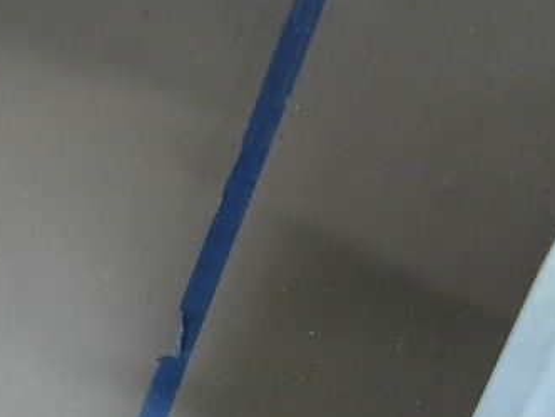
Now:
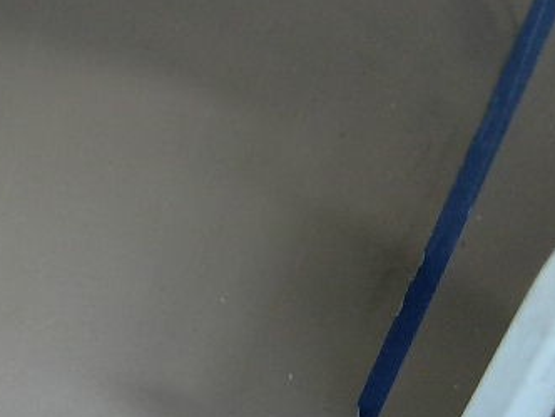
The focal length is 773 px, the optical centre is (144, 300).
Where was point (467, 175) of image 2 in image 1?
[282, 61]
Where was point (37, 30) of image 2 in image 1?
out of view
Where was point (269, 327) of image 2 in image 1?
[81, 223]
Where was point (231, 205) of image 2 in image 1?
[31, 88]
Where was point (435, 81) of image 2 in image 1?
out of view
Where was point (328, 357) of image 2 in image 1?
[146, 257]
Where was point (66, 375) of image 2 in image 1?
out of view
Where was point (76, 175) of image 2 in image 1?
out of view
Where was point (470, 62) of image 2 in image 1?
out of view
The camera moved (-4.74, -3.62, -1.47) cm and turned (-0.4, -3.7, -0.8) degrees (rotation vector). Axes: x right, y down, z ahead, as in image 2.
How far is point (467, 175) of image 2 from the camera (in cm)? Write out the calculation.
Same point in image 1: (282, 61)
Lens distortion: small
Without the rotation = (282, 61) rotated by (0.4, 3.7, 0.8) degrees = (338, 54)
Shift in x = 338 - 467 = -129 px
Pixels from centre = 338 - 144 = 194 px
Depth = (focal length * move right - pixels from centre * move ahead) / shift = (773 * (-4.74) - 194 * (-1.47)) / (-129) = (-3664.02 - (-285.18)) / (-129) = -3378.84 / (-129) = 26.2 cm
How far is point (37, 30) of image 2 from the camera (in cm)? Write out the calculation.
Same point in image 1: out of view, so can't triangulate
Depth: about 23.5 cm
